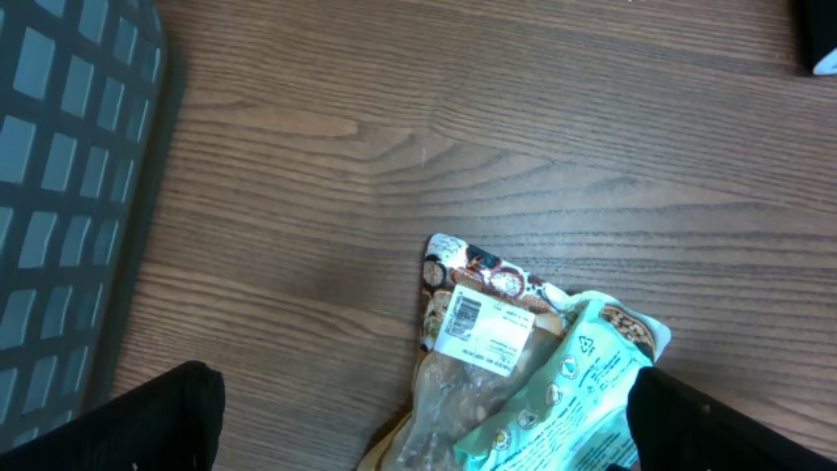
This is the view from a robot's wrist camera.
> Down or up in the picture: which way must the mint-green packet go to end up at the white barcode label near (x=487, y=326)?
up
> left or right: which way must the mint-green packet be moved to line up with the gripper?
left
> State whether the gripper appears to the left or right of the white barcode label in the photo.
left
